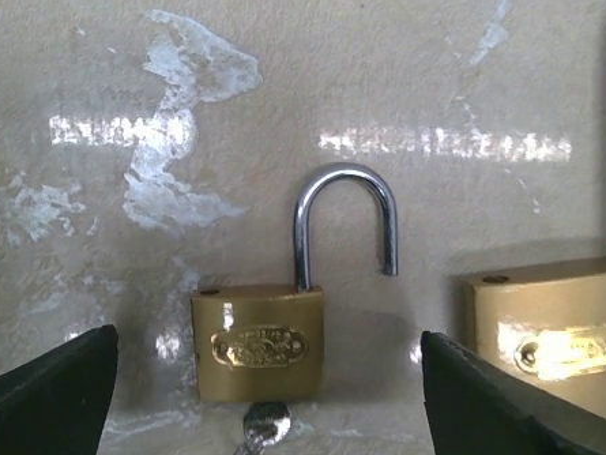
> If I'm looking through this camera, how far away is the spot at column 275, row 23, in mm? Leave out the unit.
144
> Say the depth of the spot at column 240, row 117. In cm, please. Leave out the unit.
14.7
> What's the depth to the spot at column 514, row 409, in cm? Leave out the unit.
8.9
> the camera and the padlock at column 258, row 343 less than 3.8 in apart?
No.
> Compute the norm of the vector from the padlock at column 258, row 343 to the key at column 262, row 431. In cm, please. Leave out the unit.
3.4
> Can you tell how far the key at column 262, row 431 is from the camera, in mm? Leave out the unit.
160
